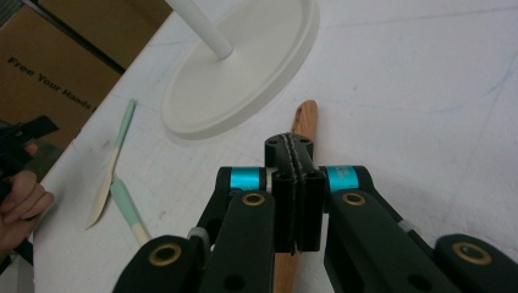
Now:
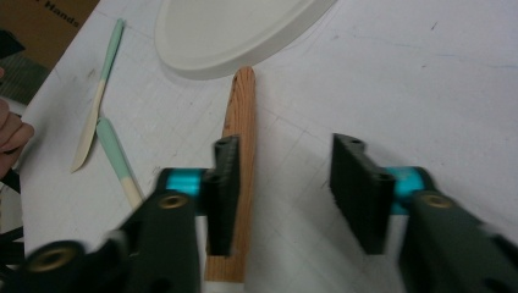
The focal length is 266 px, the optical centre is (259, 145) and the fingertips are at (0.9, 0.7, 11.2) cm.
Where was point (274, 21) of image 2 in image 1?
[251, 91]
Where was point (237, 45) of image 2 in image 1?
[226, 111]
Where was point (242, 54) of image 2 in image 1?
[229, 116]
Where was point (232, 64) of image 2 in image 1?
[223, 124]
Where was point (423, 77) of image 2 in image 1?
[351, 121]
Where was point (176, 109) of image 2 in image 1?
[179, 164]
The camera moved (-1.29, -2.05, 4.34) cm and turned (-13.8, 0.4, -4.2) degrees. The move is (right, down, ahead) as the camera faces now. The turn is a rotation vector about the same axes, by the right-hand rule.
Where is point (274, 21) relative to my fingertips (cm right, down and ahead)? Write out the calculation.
Match in image 1: (251, 91)
Lens distortion: small
Corrected for the turn = (251, 91) rotated by (13.8, -0.4, 4.2) degrees = (255, 19)
Disparity in x = 255 - 274 = -19 px
Pixels from centre = 255 - 259 = -4 px
Depth = (focal length × move right - pixels from centre × move ahead) / disparity = (266 × (-1.29) - (-4) × 4.34) / (-19) = (-343.14 - (-17.36)) / (-19) = -325.78 / (-19) = 17.1 cm
Right of the camera = (x - centre x) × depth / focal length = (274 - 259) × 17.1 / 266 = 1.0 cm
Down from the camera = (y - centre y) × depth / focal length = (21 - 145) × 17.1 / 266 = -8.0 cm
From the fingertips = (right, down, depth) - fingertips = (1.0, -8.0, 17.1) - (0.9, 0.7, 11.2) = (0.1, -8.7, 5.9) cm
If I closed now, would that point be between the fingertips? no
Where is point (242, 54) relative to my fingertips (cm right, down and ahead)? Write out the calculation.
Match in image 1: (229, 116)
Lens distortion: small
Corrected for the turn = (229, 116) rotated by (13.8, -0.4, 4.2) degrees = (230, 46)
Disparity in x = 230 - 242 = -12 px
Pixels from centre = 230 - 259 = -29 px
Depth = (focal length × move right - pixels from centre × move ahead) / disparity = (266 × (-1.29) - (-29) × 4.34) / (-12) = (-343.14 - (-125.86)) / (-12) = -217.28 / (-12) = 18.1 cm
Right of the camera = (x - centre x) × depth / focal length = (242 - 259) × 18.1 / 266 = -1.2 cm
Down from the camera = (y - centre y) × depth / focal length = (54 - 145) × 18.1 / 266 = -6.2 cm
From the fingertips = (right, down, depth) - fingertips = (-1.2, -6.2, 18.1) - (0.9, 0.7, 11.2) = (-2.1, -6.9, 6.9) cm
If I closed now, would that point be between the fingertips? no
